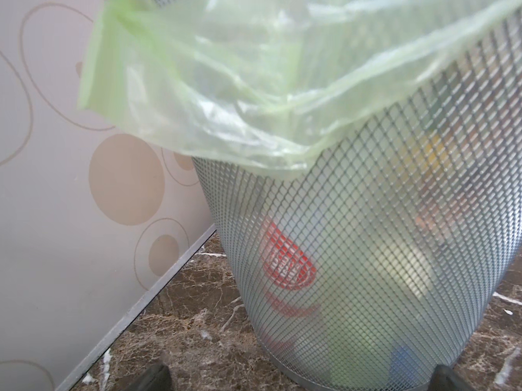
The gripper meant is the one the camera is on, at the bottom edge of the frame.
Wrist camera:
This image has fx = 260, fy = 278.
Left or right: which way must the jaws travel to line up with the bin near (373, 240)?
right
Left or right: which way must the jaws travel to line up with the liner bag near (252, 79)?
left
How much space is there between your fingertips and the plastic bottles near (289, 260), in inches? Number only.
1.8
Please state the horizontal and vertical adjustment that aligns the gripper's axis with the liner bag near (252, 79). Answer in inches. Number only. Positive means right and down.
-0.4, -3.5
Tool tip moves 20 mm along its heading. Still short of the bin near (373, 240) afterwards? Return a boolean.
True
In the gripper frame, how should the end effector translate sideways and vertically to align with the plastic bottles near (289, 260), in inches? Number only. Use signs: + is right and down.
-0.2, -0.9
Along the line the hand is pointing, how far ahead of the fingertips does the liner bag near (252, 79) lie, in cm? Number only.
0.5
